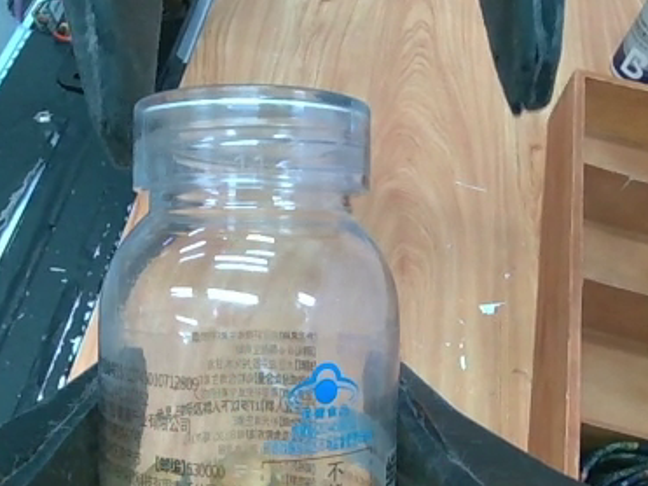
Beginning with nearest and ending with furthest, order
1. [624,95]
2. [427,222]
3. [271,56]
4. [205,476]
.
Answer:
[205,476], [427,222], [624,95], [271,56]

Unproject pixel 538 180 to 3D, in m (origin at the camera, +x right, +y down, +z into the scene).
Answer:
(0.146, -0.042, 0.475)

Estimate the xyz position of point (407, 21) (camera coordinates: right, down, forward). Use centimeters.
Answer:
(6.6, -17.6, 55.7)

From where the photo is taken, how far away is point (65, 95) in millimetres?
461

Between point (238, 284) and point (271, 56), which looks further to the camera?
point (271, 56)

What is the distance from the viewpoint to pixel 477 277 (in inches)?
16.62

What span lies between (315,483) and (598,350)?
34.7 centimetres

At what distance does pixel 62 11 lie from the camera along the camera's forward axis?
1.668 feet

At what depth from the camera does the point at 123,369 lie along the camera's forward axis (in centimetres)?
9.7

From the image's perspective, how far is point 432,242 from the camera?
17.05 inches

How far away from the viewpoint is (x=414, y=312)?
1.316 feet

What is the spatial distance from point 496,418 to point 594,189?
0.530ft

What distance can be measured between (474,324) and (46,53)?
0.349m

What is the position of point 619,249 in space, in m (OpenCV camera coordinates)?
(0.188, 0.005, 0.444)

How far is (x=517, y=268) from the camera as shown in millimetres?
430

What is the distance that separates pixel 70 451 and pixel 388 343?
0.051 meters

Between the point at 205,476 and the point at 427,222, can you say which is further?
the point at 427,222

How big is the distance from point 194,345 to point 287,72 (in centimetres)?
43.6

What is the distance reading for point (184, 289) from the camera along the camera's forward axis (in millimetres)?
94

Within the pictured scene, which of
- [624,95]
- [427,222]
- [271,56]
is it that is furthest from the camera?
[271,56]

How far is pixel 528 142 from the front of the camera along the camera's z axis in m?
0.495

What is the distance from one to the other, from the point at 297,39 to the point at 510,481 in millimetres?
486

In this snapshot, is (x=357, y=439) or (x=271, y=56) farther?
(x=271, y=56)
